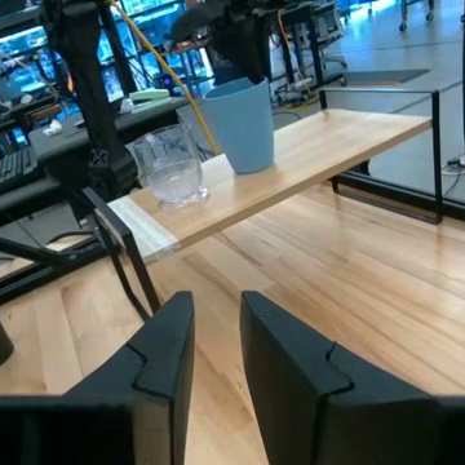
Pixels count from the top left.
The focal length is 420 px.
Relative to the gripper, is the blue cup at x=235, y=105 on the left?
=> no
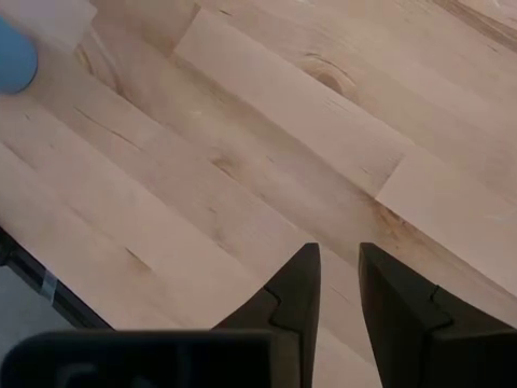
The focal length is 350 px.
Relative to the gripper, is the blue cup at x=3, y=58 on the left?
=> yes
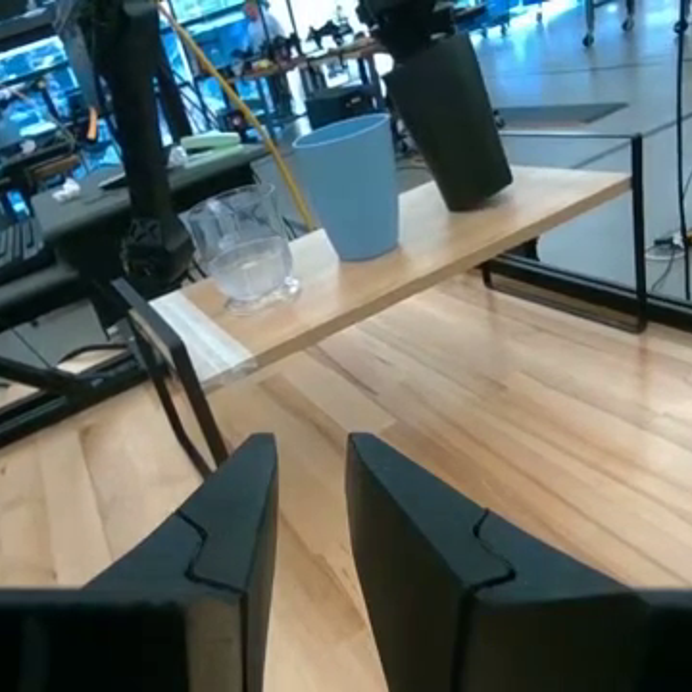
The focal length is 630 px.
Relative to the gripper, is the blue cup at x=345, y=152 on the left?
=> no
